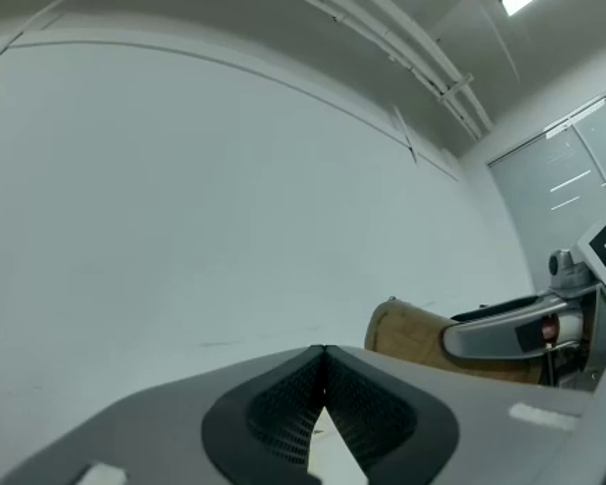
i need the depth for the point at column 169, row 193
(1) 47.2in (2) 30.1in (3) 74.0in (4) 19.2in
4
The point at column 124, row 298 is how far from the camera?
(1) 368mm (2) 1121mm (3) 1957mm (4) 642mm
1
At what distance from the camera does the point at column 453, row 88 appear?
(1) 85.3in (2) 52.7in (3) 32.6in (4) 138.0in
2
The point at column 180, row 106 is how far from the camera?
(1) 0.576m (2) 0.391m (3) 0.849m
1
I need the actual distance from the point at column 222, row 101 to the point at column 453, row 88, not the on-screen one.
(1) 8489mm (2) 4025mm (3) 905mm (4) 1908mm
4
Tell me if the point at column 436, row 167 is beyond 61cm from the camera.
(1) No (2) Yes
2
